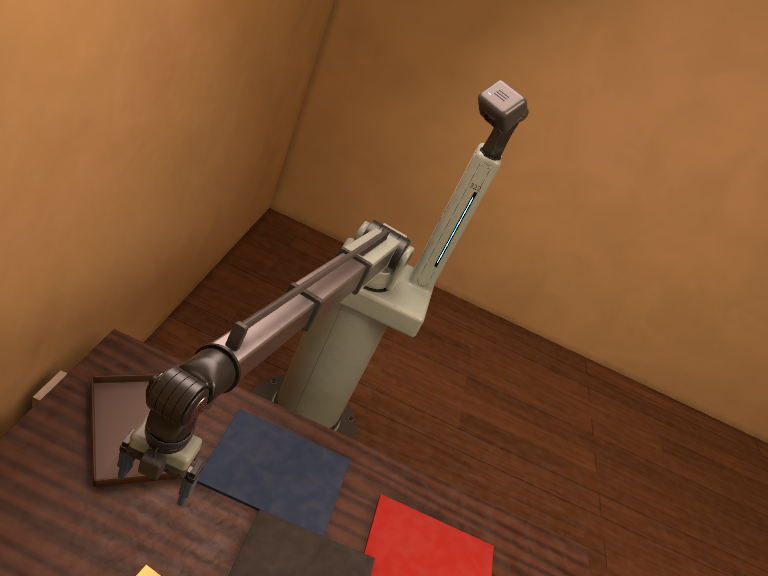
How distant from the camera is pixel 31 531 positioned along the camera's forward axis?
4.436 ft

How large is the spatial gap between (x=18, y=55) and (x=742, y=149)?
9.959ft

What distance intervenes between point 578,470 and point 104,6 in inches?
107.24

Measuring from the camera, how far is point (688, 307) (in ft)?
11.089

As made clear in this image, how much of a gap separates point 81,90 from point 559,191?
249.5cm

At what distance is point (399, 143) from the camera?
3247 millimetres

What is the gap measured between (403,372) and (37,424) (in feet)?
5.720

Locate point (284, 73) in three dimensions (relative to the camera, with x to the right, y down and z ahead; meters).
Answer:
(-0.456, -0.983, 2.688)

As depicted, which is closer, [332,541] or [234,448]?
[332,541]

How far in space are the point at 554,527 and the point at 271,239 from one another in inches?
82.86

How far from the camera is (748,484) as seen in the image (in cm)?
334.1

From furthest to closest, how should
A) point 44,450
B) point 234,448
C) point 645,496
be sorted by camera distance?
point 645,496
point 234,448
point 44,450

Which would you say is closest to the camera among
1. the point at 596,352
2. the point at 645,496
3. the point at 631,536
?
the point at 631,536

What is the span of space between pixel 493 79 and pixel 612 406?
77.30 inches

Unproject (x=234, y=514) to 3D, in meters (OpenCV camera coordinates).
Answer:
(-0.399, 0.604, 1.564)

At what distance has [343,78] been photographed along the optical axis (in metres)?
3.127

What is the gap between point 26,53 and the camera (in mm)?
1089

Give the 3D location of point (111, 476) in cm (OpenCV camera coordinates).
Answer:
(-70.3, 48.6, 151.2)

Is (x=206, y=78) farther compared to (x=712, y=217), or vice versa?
(x=712, y=217)

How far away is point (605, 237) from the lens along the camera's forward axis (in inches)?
128.71

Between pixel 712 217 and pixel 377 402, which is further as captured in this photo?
pixel 712 217

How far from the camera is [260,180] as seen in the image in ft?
10.316

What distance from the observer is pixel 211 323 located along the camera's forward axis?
272.6cm
